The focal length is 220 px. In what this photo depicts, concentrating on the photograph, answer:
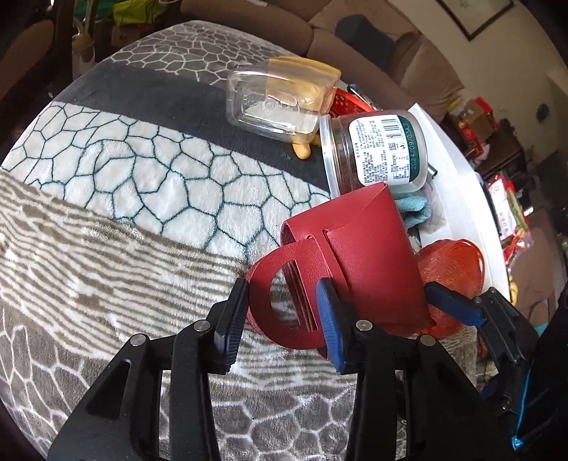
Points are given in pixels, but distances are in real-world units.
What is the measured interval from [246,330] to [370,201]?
0.116m

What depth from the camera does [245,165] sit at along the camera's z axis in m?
0.178

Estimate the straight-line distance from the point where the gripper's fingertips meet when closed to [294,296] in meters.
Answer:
0.022

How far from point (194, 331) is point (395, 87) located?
4.455 feet

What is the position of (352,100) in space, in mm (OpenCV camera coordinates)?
(85, -155, 222)

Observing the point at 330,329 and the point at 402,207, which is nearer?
the point at 330,329

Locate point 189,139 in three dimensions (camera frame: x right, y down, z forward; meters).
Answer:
(-0.078, -0.074, 0.161)

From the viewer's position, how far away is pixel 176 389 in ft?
0.148

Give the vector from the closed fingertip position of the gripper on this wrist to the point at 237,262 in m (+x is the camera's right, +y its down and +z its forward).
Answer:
(-0.029, -0.012, 0.010)

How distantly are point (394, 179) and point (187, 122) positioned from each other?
184mm

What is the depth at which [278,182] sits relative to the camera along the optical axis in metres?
0.188

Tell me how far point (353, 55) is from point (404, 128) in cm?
98.0

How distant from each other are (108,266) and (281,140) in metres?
0.176

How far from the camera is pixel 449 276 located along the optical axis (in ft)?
0.479

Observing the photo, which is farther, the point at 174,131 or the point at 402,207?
the point at 402,207

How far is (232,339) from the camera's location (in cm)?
7.5

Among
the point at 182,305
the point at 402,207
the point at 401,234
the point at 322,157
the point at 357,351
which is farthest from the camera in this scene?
the point at 322,157

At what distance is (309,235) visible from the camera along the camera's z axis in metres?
0.132

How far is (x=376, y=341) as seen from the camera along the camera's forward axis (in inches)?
2.62

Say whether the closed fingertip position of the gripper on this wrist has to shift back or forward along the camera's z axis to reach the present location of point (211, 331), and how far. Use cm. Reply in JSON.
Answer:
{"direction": "back", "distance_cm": 5.7}

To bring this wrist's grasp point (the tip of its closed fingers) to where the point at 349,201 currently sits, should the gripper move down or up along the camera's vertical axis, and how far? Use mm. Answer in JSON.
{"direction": "up", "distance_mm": 53}

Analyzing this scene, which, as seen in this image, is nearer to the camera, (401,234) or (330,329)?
(330,329)

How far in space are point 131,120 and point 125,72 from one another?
9.7 cm

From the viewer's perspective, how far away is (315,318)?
117 millimetres

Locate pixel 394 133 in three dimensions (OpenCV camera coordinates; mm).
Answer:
(87, -74, 143)

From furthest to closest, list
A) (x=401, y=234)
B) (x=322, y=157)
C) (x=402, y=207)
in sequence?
1. (x=322, y=157)
2. (x=402, y=207)
3. (x=401, y=234)

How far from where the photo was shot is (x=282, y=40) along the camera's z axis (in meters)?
0.632
